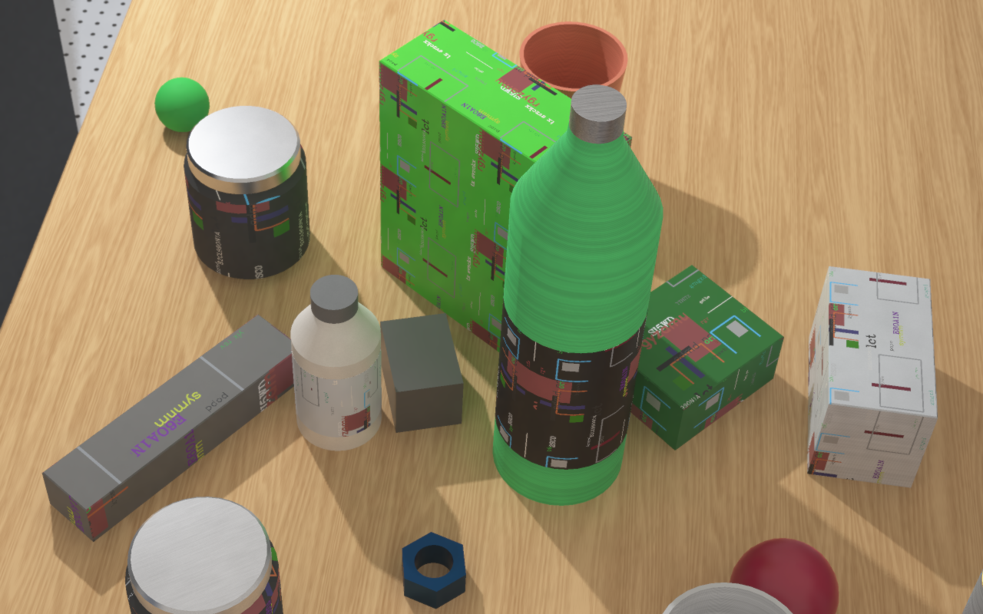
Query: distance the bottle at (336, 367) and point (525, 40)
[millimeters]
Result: ~323 millimetres
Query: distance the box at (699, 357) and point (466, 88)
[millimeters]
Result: ~241 millimetres
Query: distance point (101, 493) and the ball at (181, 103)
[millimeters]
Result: ~369 millimetres
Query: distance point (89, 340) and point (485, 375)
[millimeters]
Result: ~280 millimetres
